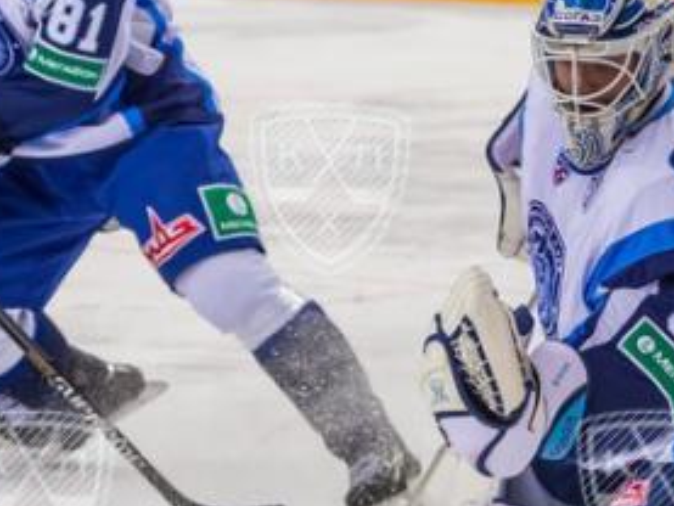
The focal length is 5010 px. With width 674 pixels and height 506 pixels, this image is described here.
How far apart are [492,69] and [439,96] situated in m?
0.93

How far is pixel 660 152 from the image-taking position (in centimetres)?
526

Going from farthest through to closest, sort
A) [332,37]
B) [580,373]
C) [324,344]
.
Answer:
[332,37] → [324,344] → [580,373]

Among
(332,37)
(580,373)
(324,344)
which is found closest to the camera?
(580,373)

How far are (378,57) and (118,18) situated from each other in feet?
27.2

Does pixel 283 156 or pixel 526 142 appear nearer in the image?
pixel 526 142

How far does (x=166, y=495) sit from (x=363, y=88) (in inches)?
284

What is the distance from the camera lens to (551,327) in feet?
18.7

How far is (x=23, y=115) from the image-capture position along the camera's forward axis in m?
6.59

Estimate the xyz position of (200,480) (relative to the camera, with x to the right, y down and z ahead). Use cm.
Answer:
(-20, 33, 720)

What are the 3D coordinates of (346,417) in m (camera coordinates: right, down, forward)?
(0.01, 0.22, 6.78)

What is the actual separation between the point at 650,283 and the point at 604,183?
9.2 inches

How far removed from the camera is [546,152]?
5696 millimetres

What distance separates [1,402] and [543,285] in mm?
1830

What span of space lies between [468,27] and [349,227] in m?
5.46

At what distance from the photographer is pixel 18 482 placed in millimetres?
7162

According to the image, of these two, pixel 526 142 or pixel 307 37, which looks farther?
pixel 307 37

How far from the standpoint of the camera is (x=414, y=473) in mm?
6728

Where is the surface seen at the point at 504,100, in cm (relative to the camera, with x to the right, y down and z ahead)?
(45, -41, 1340)

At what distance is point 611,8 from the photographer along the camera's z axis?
5.31 meters

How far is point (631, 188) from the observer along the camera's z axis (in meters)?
5.23

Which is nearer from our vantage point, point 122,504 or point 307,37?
point 122,504

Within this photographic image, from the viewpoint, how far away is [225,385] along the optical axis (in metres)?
8.09
